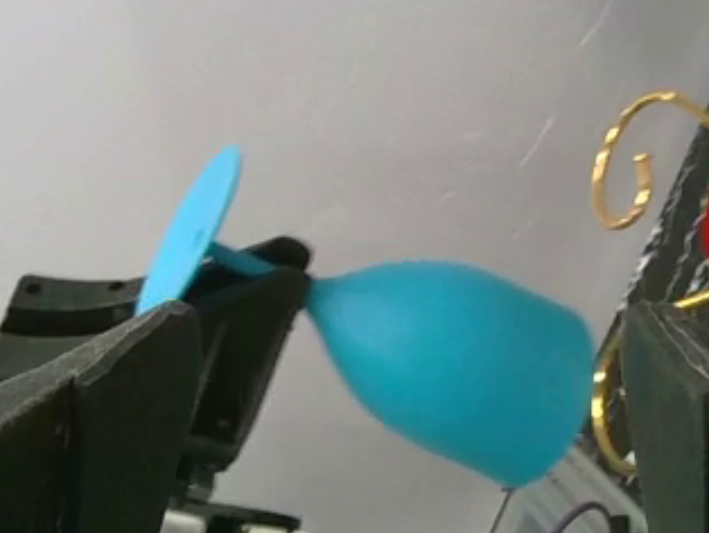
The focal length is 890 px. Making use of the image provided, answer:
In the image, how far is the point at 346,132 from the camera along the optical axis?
80.5 centimetres

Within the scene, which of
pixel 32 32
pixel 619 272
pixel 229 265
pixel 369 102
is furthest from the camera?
pixel 619 272

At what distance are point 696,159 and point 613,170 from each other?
3.29 inches

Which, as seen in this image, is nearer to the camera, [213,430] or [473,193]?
[213,430]

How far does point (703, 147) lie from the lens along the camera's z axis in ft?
2.732

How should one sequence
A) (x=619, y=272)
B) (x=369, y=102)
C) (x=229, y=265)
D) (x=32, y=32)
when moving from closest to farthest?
(x=229, y=265) → (x=32, y=32) → (x=369, y=102) → (x=619, y=272)

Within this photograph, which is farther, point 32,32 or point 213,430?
point 32,32

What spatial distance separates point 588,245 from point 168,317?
2.640 feet

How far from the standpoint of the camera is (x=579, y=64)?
32.82 inches

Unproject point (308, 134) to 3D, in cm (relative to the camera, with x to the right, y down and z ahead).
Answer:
(-4.0, -11.8, 79.9)

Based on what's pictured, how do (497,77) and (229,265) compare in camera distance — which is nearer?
(229,265)

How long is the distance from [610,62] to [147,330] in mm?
794

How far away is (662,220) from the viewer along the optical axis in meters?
0.857

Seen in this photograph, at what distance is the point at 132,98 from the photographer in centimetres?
76.0

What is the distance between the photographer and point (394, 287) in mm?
345

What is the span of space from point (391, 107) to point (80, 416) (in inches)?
28.63

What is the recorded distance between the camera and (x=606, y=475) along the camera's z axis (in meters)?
0.830

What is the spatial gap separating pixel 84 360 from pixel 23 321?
264 millimetres

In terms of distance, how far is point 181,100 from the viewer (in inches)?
30.24

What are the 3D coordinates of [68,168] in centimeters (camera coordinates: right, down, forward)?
(-23.6, -8.3, 76.7)

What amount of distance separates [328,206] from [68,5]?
0.273 meters

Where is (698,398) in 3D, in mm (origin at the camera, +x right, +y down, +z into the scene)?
(40, 16, 101)

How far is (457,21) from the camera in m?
0.796
